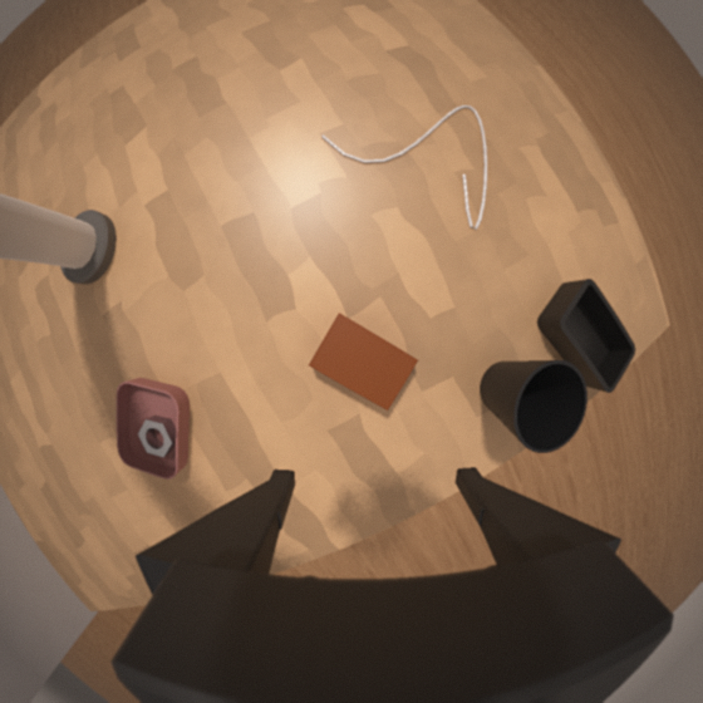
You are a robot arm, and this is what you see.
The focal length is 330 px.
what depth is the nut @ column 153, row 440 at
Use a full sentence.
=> The depth at the nut @ column 153, row 440 is 12.3 inches.
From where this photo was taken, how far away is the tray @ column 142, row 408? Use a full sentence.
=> Seen from the camera, the tray @ column 142, row 408 lies at a depth of 12.5 inches.
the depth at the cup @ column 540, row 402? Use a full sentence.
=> The cup @ column 540, row 402 sits 11.6 inches from the camera.
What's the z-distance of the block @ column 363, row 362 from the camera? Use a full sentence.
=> From the lens, the block @ column 363, row 362 is about 11.4 inches away.
